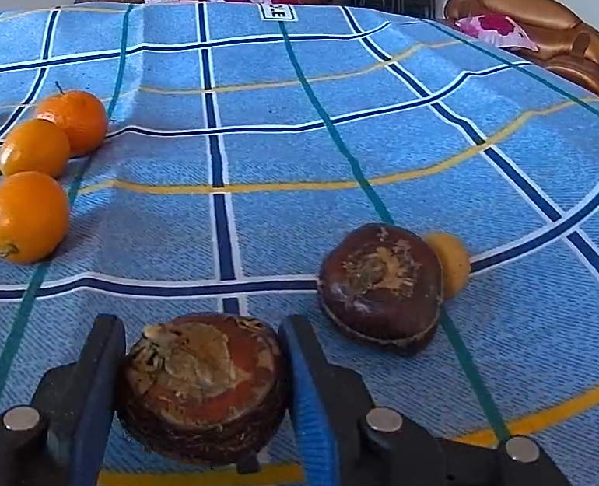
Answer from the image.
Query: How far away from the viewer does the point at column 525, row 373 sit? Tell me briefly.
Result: The depth of the point at column 525, row 373 is 0.153m.
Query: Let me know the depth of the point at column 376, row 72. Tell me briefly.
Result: The depth of the point at column 376, row 72 is 0.375m.
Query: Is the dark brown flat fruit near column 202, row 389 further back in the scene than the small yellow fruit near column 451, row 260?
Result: No.
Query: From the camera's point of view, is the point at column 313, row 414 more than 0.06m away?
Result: Yes.
